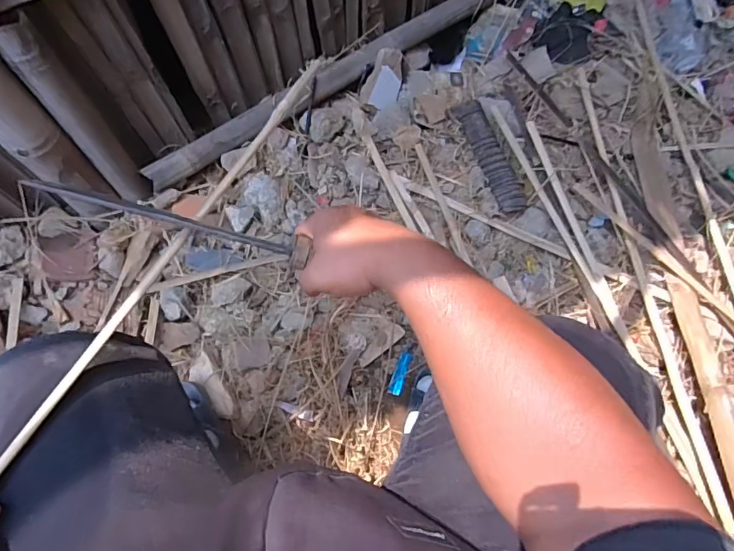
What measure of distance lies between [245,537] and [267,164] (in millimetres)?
656

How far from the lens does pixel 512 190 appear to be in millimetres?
815

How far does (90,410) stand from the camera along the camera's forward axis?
1.144 ft

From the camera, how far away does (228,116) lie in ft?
2.654

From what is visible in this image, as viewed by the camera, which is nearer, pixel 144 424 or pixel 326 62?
pixel 144 424

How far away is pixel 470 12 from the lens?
0.950 metres

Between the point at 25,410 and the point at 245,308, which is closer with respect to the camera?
the point at 25,410

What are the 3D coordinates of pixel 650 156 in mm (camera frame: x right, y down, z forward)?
(481, -200, 859)

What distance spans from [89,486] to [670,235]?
0.843 m

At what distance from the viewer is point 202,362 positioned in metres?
0.729

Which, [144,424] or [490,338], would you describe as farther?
[144,424]

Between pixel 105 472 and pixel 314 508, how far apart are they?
17.3cm

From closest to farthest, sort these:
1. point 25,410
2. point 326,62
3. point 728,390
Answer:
point 25,410, point 728,390, point 326,62

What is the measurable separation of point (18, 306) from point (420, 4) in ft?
2.795

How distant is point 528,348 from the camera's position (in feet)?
0.989

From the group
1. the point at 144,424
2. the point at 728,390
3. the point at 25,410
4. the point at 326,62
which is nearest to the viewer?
the point at 25,410

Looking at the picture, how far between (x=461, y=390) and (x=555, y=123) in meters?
0.723

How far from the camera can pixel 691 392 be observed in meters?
0.718

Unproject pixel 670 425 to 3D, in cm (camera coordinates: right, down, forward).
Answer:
(44.0, 22.1, 71.4)

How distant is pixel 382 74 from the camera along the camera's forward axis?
2.835 ft

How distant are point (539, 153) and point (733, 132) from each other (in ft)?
1.104

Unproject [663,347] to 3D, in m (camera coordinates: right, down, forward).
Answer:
(0.439, 0.109, 0.735)

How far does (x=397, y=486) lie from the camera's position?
1.331 ft
